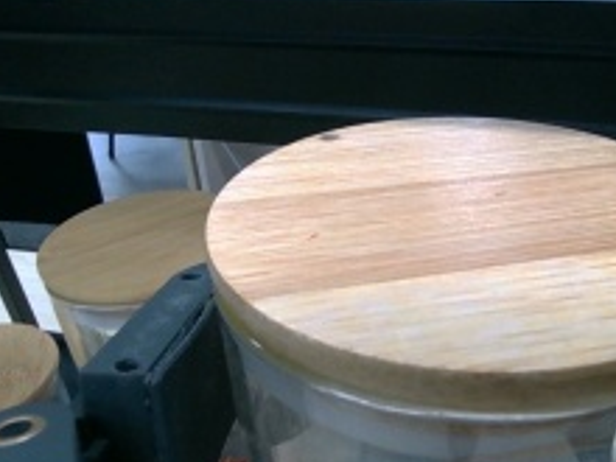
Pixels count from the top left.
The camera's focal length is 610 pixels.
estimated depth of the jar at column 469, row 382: 1.9 inches
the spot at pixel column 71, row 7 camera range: 11.3 inches
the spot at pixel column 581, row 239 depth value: 2.5 inches
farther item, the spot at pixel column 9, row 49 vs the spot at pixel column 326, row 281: the spot at pixel column 9, row 49
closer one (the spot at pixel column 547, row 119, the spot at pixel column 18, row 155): the spot at pixel column 547, row 119
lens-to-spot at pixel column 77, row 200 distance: 61.5 inches
